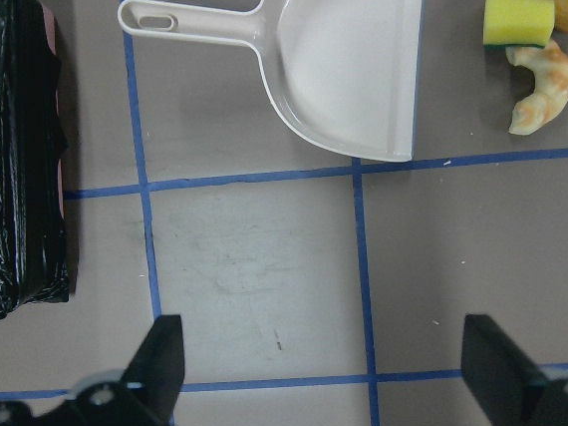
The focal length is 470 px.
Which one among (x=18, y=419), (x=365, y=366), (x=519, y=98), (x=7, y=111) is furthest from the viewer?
(x=365, y=366)

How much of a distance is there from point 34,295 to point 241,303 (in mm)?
214

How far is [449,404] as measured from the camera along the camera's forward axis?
1.721ft

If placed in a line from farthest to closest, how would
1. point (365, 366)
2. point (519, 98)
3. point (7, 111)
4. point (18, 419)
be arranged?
point (365, 366) → point (519, 98) → point (7, 111) → point (18, 419)

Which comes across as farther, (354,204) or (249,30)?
(354,204)

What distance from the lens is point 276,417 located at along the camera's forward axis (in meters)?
0.542

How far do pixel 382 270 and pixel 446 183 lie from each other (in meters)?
0.118

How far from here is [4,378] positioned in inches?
22.18

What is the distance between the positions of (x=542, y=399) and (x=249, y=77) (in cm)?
45.6

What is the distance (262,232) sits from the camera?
1.705ft

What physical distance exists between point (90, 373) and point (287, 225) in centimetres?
29.3

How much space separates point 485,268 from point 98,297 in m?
0.437

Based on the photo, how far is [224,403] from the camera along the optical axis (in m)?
0.545

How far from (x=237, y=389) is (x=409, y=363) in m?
0.198

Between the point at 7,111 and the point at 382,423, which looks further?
the point at 382,423

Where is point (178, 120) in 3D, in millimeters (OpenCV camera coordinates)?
(-116, -102, 513)

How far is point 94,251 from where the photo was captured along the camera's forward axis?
0.537 m

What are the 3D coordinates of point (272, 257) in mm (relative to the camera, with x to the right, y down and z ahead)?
(-13, 50, 522)

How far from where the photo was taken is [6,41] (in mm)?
422

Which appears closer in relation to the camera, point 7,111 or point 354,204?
point 7,111

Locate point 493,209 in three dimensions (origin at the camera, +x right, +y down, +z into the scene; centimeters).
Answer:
(22.5, -0.4, 49.8)

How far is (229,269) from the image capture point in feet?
1.729

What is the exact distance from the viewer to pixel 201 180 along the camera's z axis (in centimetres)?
51.8
